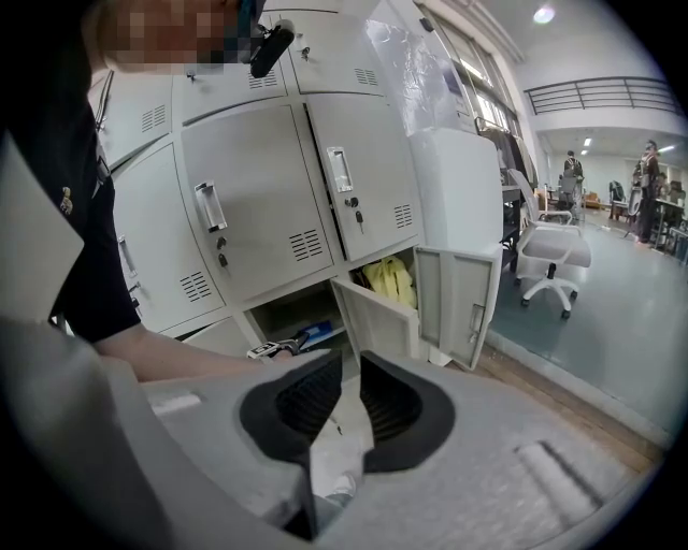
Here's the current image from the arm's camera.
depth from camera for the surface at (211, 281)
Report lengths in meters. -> 0.318
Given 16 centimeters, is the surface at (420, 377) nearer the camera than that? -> yes
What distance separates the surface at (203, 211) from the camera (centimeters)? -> 26.1
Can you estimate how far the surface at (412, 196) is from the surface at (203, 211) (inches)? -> 21.3
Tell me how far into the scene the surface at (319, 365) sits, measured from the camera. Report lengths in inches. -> 3.2
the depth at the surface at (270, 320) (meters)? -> 0.685
